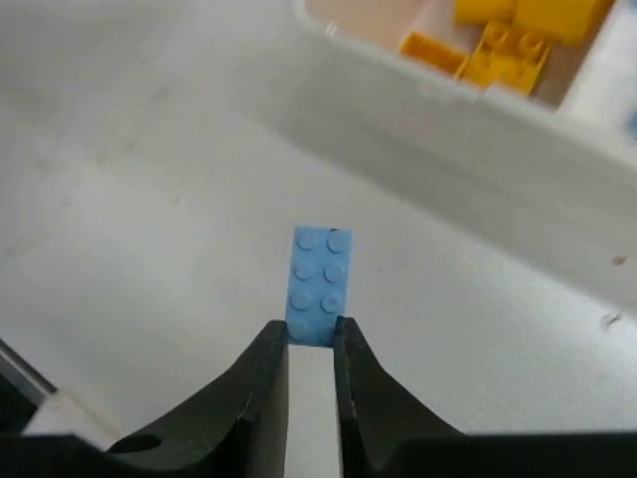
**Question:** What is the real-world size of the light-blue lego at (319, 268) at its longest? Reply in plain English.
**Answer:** I'd put the light-blue lego at (319, 268) at 3.1 cm.

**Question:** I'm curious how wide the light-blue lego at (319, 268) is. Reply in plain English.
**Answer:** About 1.5 cm.

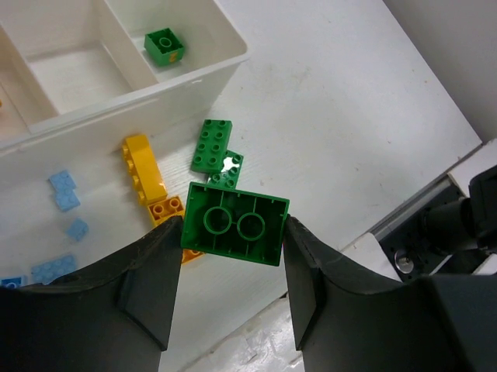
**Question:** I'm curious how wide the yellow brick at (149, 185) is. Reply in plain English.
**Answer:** About 2.7 cm.

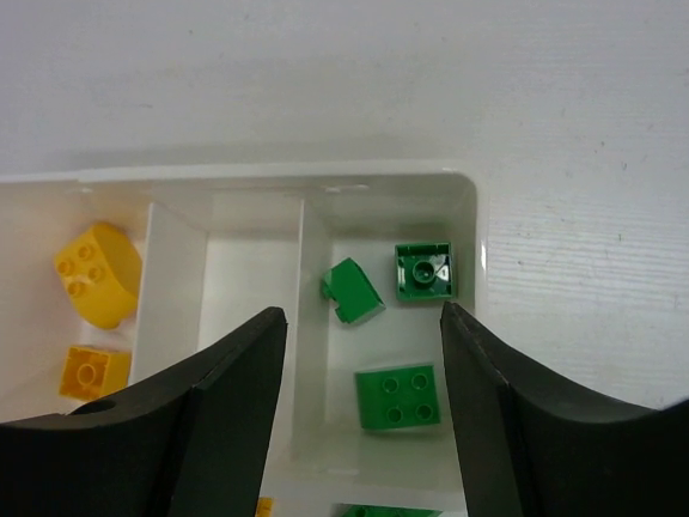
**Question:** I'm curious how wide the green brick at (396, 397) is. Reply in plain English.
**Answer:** About 4.4 cm.

